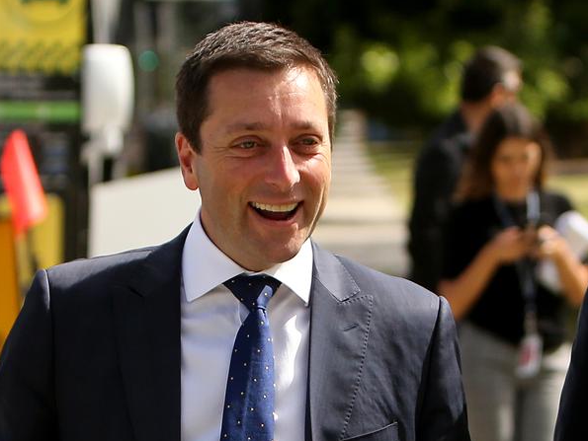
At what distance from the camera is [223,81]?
3974mm

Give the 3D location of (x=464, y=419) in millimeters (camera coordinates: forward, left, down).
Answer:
(4137, -317, 370)

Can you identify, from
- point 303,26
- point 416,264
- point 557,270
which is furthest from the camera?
point 303,26

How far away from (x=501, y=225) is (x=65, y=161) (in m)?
2.15

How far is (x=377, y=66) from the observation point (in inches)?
1120

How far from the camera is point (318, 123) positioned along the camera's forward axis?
397 centimetres

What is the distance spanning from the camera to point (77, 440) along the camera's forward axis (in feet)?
12.8

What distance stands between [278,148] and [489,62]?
6260 mm

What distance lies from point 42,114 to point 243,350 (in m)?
5.65

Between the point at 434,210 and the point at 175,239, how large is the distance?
578 cm

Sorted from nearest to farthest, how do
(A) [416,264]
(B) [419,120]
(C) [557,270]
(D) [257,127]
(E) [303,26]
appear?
(D) [257,127]
(C) [557,270]
(A) [416,264]
(E) [303,26]
(B) [419,120]

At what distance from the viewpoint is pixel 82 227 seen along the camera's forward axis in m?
9.76

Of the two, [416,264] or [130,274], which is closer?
[130,274]

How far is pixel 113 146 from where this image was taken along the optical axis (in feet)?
37.2

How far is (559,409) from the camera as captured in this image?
389 cm

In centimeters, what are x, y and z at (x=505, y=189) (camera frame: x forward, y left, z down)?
(850, -80, -12)

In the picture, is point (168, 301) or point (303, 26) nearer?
point (168, 301)

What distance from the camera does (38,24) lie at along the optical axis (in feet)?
30.7

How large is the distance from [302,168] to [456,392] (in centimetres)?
53

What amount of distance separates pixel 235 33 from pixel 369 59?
2424cm

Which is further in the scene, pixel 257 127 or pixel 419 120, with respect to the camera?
pixel 419 120

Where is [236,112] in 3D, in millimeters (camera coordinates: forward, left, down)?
(3959, 102, -191)

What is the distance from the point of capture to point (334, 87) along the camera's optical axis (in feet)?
13.8
